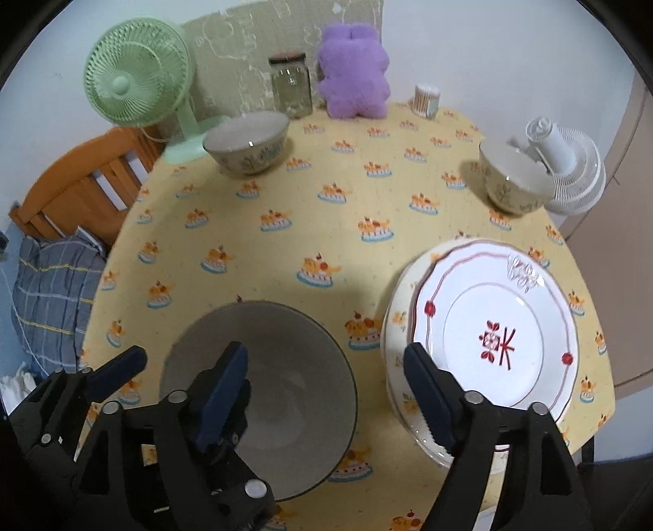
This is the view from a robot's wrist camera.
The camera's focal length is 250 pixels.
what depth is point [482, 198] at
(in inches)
about 11.6 in
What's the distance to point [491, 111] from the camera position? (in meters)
about 0.462 m
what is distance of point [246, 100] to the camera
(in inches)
about 17.7 in
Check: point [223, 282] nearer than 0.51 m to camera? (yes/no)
yes
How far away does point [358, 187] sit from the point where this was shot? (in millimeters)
about 310 mm
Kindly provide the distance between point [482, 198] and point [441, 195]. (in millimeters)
about 68 mm
